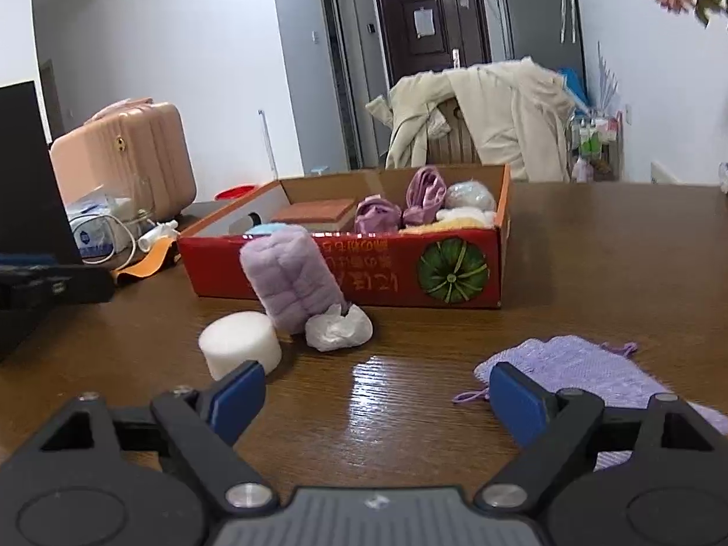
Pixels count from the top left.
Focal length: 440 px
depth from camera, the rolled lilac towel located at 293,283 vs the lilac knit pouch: farther
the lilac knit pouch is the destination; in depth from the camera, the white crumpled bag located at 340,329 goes closer
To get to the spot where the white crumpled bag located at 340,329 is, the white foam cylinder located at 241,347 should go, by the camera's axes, 72mm to the right, 12mm up and 22mm forward.
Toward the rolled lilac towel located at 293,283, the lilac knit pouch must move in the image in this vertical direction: up.
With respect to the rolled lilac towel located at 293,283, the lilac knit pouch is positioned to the right in the frame.
